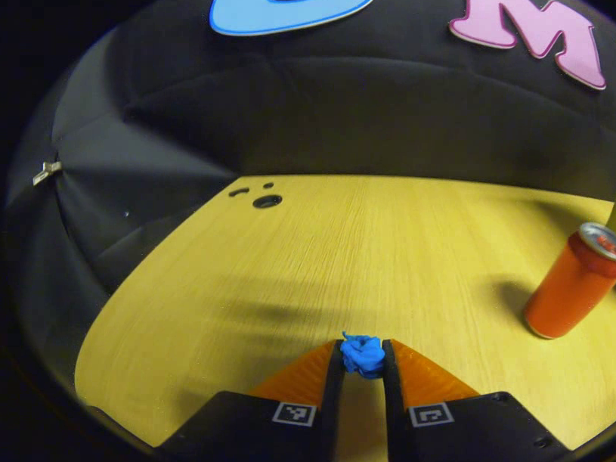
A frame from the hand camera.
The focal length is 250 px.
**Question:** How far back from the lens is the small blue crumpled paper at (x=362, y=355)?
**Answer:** About 0.113 meters.

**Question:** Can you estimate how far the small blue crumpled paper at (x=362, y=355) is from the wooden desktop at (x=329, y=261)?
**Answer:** About 0.155 meters.

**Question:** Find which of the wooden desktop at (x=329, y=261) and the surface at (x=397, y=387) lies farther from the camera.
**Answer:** The wooden desktop at (x=329, y=261).

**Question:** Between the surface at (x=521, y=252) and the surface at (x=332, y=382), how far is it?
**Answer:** About 0.296 meters.

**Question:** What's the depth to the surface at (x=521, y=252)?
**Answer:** About 0.218 meters.

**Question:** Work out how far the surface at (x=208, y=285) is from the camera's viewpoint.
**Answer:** About 0.251 meters.

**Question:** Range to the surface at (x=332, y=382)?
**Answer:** About 0.086 meters.

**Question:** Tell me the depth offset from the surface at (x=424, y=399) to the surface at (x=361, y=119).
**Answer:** About 0.289 meters.

